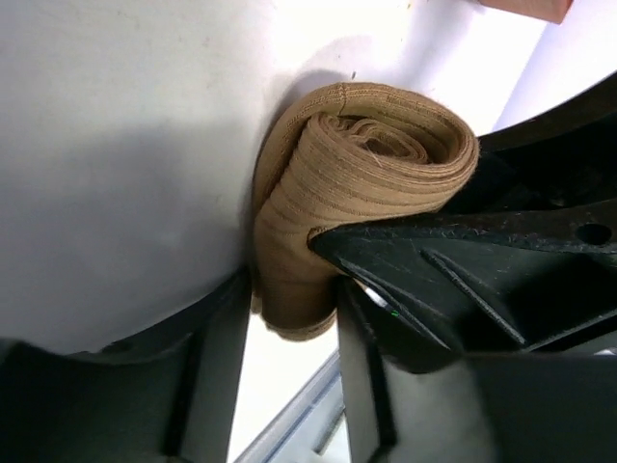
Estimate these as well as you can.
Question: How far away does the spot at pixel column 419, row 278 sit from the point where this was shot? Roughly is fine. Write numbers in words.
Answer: Five inches

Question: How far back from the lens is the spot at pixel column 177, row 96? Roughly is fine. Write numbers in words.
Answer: Three inches

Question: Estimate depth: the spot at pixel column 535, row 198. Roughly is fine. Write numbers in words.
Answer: Six inches

